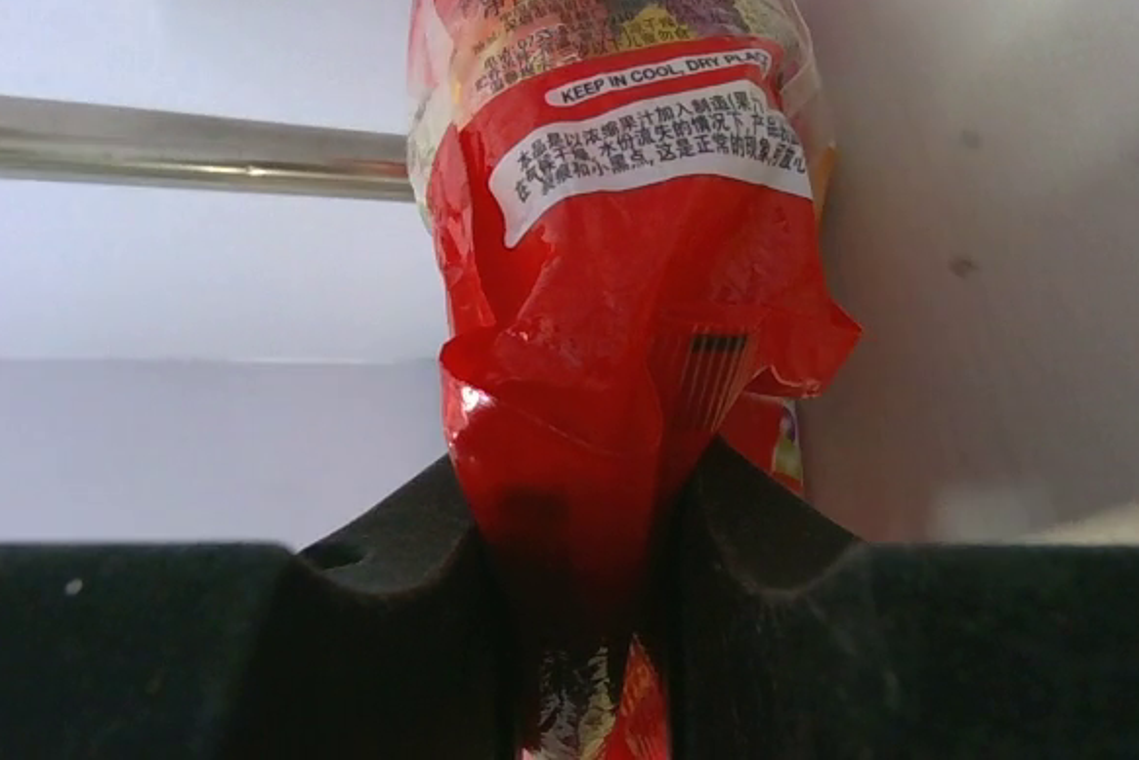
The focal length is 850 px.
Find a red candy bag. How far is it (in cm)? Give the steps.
Position in the image: (620, 165)
Endpoints: (450, 312), (817, 257)
Apparent span = √((817 - 450)² + (312 - 257)²) = 371 px
Physical span ≈ 4.5 cm
Depth = focal length · physical span / apparent span = 850 · 4.5 / 371 = 10.3 cm
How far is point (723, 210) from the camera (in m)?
0.097
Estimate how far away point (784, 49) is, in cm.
11.3
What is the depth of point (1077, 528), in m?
0.119
